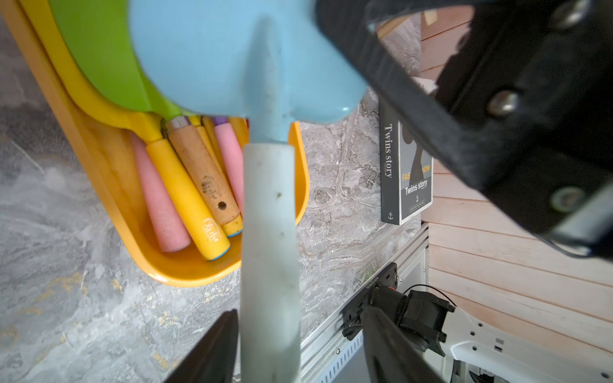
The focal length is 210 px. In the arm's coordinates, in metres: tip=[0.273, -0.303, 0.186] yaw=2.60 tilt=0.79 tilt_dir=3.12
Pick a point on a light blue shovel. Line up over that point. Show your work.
Light blue shovel: pixel (233, 57)
Spot straight below the gripper: (209, 247)
Gap right in the picture ≈ -0.032 m, ignoring height (the point only appears right of the landing spot because of the viewpoint)
Gap up in the picture ≈ 0.088 m
Picture right, in the arm's axes = (cos(yaw), sin(yaw)) = (cos(2.60), sin(2.60)) = (-0.857, 0.516)
Picture up, in the arm's axes = (-sin(yaw), cos(yaw)) = (-0.516, -0.857)
Move = gap right * picture right + gap up * picture up = -0.032 * (-0.857, 0.516) + 0.088 * (-0.516, -0.857) = (-0.018, -0.092) m
Target = tip + move = (0.273, -0.303) + (-0.018, -0.092) = (0.255, -0.395) m
Length of the move = sqrt((-0.018)^2 + (-0.092)^2) = 0.094 m
Lined up before moving (within 0.02 m)? 0.094 >= 0.02, so no
